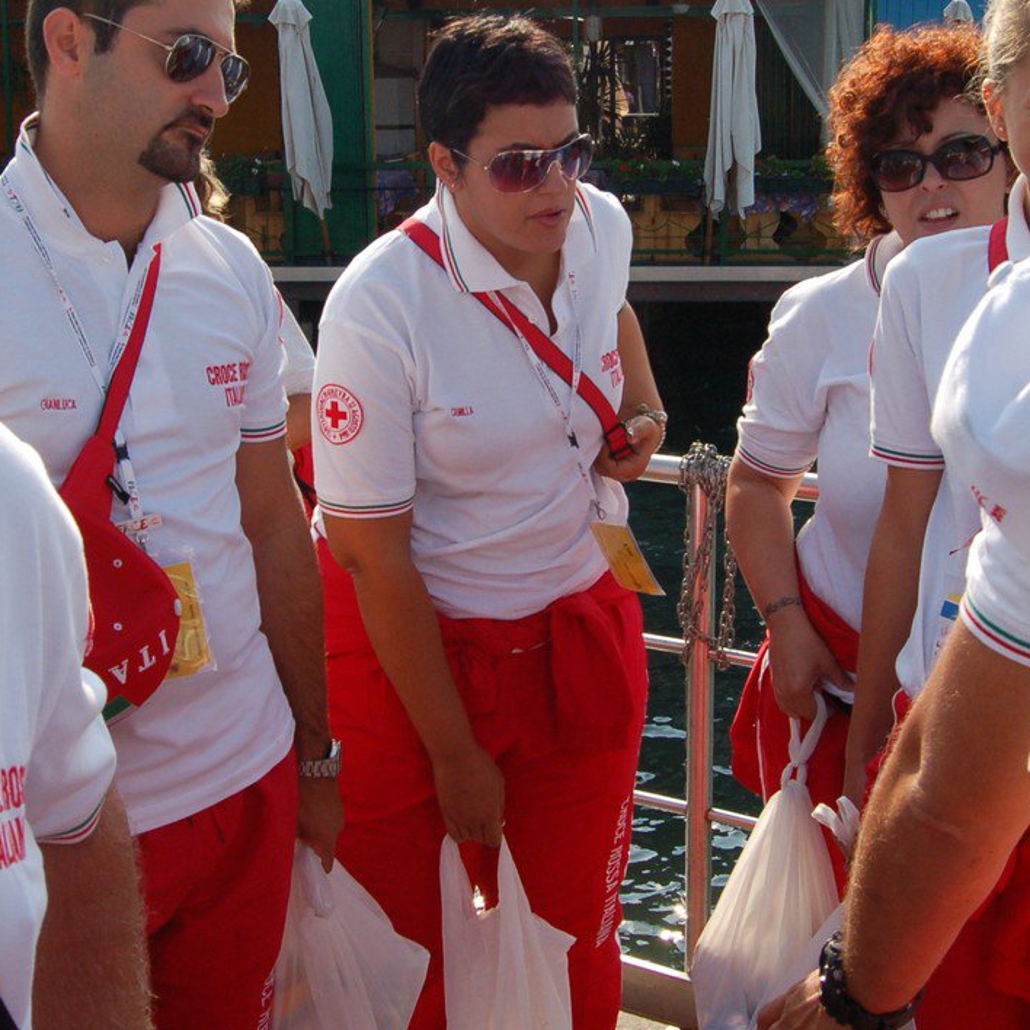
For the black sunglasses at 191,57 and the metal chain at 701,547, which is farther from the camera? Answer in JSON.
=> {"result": "metal chain"}
